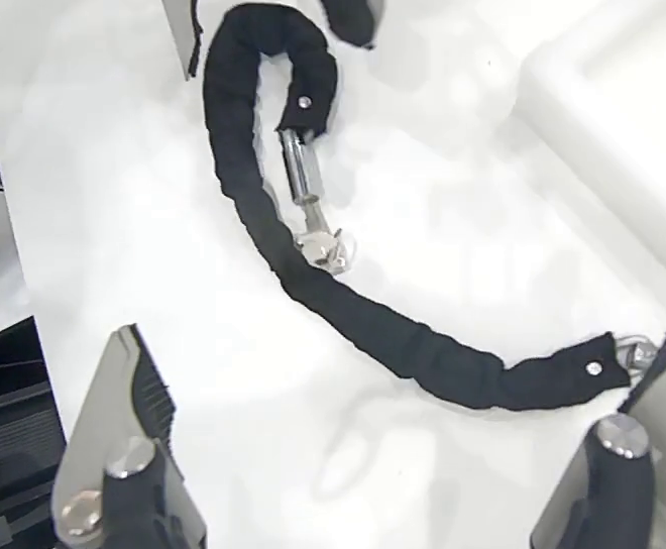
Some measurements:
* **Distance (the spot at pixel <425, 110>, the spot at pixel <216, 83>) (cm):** 14
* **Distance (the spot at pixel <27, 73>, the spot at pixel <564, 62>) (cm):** 41
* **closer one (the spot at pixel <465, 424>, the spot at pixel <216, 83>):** spot at pixel <465, 424>
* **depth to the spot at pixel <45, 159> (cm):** 40
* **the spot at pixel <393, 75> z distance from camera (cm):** 33
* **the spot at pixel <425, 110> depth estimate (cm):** 32
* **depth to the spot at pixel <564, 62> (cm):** 26
